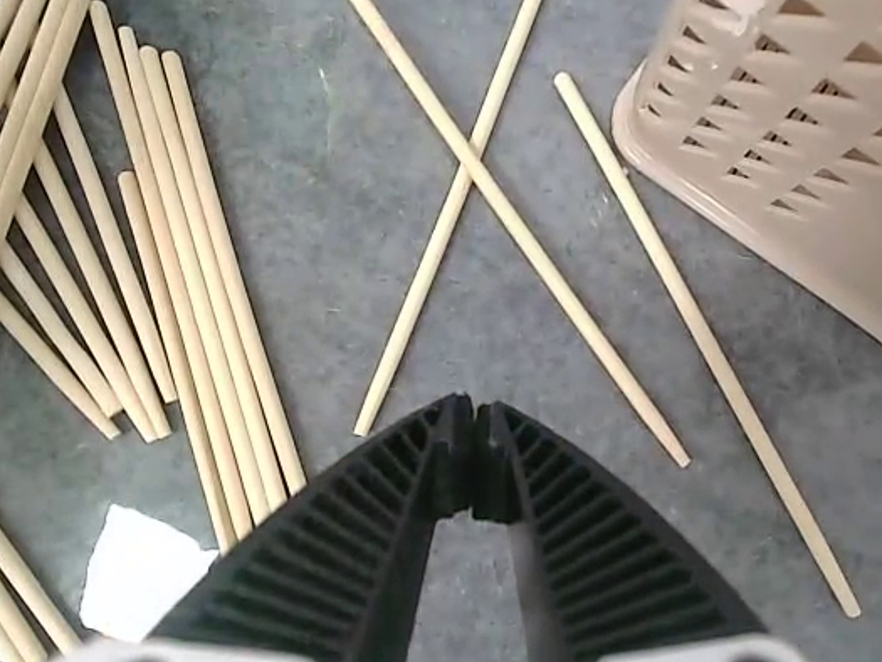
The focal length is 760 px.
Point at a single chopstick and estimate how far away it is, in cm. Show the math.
Position in the image: (703, 340)
Edge pixels: (559, 72), (856, 616)
Size in pixels = sqrt((856 - 559)^2 + (616 - 72)^2) = 620 px
True size: about 19.8 cm
Depth = focal length * true size / size in pixels = 760 * 19.8 / 620 = 24.3 cm
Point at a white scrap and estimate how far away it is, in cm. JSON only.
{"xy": [138, 568], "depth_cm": 23.4}
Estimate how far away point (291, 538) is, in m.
0.095
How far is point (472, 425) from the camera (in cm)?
13.2
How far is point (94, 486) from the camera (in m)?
0.237
